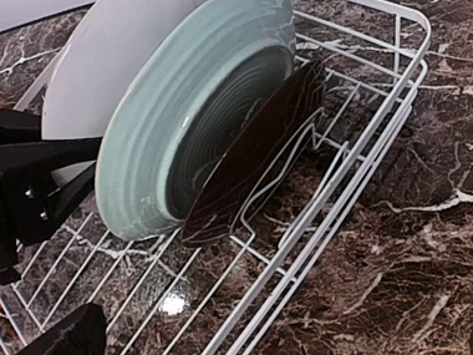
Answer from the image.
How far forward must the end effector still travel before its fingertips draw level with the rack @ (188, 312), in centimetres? 16.5
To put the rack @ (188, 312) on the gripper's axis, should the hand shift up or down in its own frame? down
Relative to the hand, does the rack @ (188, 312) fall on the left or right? left
